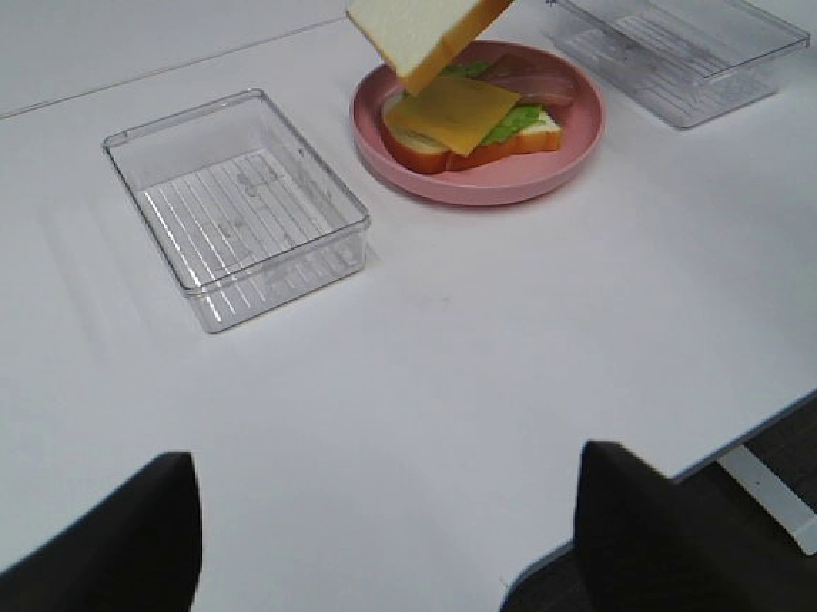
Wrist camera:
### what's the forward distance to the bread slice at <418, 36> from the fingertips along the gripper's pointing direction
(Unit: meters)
0.428 meters.

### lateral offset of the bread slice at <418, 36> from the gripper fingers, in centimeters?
My estimate is 3.1 centimeters right.

